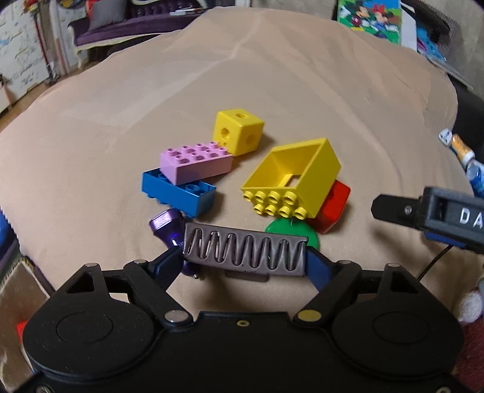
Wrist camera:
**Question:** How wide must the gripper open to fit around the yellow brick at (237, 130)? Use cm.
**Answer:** About 4.9 cm.

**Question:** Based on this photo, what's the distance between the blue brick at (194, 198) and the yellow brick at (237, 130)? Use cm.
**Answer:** About 7.7 cm.

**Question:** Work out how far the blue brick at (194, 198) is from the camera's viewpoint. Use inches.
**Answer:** About 6.8 in.

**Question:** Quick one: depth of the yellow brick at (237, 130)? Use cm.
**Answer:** About 20.3 cm.

